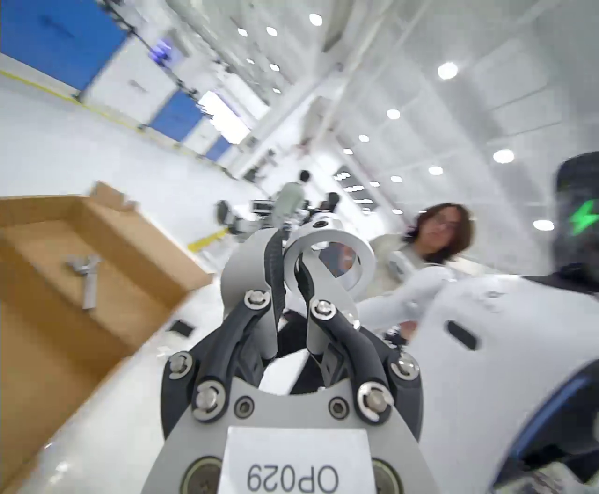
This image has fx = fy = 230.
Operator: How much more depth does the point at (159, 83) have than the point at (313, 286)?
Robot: 3.24 m
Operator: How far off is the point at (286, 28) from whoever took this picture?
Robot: 4.70 m
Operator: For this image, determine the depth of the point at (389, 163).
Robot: 5.97 m
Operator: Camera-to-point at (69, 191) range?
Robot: 1.44 m
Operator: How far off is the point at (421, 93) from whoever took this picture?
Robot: 3.88 m
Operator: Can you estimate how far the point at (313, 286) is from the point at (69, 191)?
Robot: 2.07 m
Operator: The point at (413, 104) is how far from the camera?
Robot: 4.15 m
